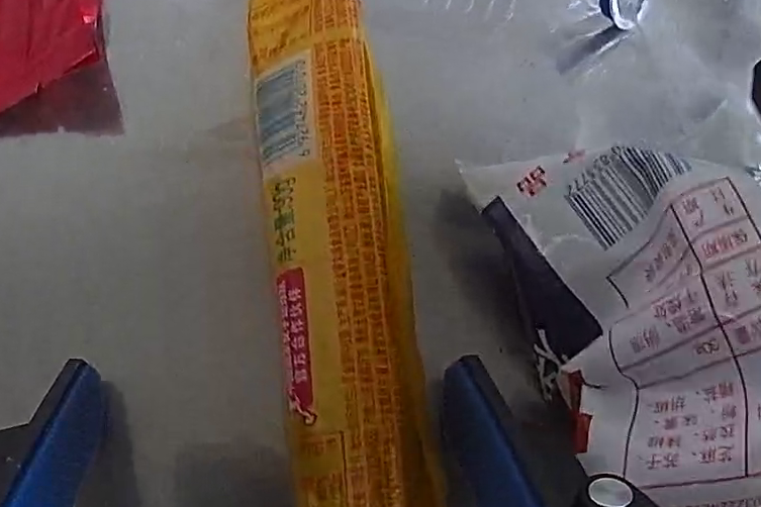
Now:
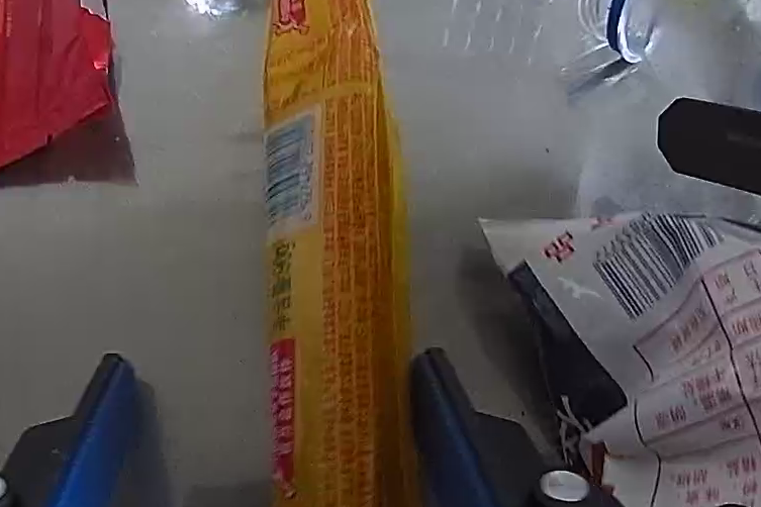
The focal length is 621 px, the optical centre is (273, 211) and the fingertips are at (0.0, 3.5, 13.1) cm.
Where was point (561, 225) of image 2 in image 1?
[533, 161]
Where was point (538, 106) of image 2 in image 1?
[517, 59]
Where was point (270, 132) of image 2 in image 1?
[259, 79]
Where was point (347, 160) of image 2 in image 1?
[339, 98]
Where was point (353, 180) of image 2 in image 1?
[347, 116]
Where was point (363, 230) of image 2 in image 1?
[361, 161]
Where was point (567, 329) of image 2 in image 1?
[541, 262]
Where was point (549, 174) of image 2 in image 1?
[527, 123]
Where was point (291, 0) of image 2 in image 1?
out of view
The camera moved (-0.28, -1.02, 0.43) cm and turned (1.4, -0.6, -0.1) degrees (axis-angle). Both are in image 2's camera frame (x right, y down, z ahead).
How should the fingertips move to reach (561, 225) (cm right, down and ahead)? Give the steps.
Same point in image 1: (533, 161)
Lens distortion: too large to triangulate
Depth by eye ≈ 11.8 cm
Right of the camera ≈ 5.9 cm
Down from the camera ≈ 0.3 cm
Offset = (right, down, depth) - fingertips = (5.9, 0.3, 11.8) - (0.0, 3.5, 13.1) = (5.9, -3.2, -1.3) cm
Between the fingers? no
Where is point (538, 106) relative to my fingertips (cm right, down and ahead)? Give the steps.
Same point in image 1: (517, 59)
Lens distortion: too large to triangulate
Depth by eye ≈ 16.2 cm
Right of the camera ≈ 7.5 cm
Down from the camera ≈ -2.9 cm
Offset = (right, down, depth) - fingertips = (7.5, -2.9, 16.2) - (0.0, 3.5, 13.1) = (7.5, -6.4, 3.1) cm
Between the fingers? no
